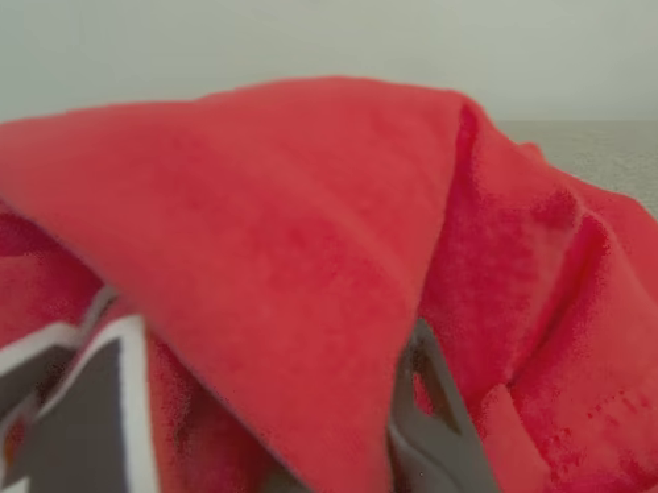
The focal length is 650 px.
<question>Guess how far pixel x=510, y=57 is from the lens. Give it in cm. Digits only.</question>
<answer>44.3</answer>
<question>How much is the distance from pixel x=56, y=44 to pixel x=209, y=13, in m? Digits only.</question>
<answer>0.090</answer>
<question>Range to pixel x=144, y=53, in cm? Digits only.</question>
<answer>41.4</answer>
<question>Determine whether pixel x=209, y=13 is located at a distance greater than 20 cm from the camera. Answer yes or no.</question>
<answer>Yes.</answer>
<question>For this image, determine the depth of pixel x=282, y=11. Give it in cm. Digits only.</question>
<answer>40.6</answer>
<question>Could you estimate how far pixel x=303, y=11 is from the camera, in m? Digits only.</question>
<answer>0.407</answer>
